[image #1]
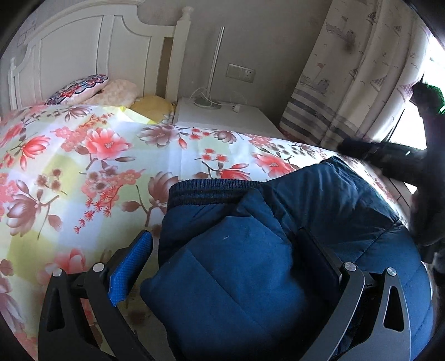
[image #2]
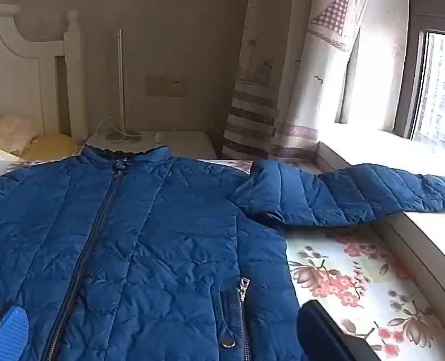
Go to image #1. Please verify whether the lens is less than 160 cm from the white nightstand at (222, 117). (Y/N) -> Y
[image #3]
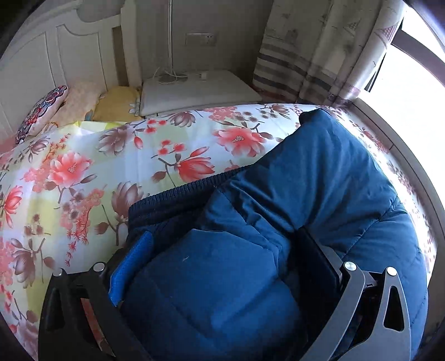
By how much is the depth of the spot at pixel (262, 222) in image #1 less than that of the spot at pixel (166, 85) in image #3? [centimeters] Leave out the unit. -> 60.6
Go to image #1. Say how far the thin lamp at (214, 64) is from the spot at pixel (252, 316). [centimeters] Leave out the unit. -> 102.6
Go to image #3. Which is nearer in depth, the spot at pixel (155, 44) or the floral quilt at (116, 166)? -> floral quilt at (116, 166)
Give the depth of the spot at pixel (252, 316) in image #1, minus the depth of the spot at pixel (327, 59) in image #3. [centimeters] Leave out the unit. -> -39.2
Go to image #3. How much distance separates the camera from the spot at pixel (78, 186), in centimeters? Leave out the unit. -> 18.8
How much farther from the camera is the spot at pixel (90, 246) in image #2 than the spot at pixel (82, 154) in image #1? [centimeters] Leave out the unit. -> 20.8
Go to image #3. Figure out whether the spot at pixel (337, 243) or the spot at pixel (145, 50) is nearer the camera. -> spot at pixel (337, 243)
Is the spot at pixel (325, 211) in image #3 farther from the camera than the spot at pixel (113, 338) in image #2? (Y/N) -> N
